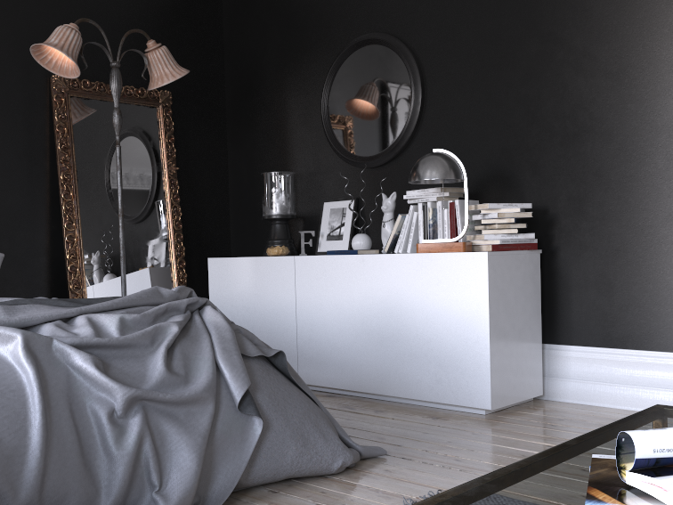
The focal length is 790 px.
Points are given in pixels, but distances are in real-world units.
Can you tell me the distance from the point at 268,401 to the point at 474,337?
1532 mm

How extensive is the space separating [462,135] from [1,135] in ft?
9.96

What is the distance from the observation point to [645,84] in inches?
167

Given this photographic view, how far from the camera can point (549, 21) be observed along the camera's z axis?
462cm

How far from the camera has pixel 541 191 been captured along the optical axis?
15.3ft

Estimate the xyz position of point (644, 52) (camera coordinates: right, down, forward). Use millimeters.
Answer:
(1634, -1055, 4248)

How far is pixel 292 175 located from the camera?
591 cm

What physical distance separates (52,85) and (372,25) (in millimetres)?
2256

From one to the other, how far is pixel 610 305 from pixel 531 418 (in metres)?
0.80

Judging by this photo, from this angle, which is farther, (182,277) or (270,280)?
(182,277)

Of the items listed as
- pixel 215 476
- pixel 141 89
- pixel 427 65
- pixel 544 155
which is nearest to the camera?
pixel 215 476

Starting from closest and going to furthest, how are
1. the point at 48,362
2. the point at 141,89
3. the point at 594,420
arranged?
the point at 48,362 → the point at 594,420 → the point at 141,89

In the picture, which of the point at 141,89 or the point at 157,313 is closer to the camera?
the point at 157,313

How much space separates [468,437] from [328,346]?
1426mm

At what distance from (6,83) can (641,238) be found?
411 centimetres

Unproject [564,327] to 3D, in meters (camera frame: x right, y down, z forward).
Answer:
(1.32, 0.43, 4.59)

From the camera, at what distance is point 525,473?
122cm

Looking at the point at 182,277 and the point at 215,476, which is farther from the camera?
the point at 182,277

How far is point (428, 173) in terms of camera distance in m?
4.38

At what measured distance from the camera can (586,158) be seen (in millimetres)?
4479

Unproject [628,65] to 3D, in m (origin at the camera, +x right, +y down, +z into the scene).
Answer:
(1.57, -1.00, 4.31)

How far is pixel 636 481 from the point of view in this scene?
866 mm

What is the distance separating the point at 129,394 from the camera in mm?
2650
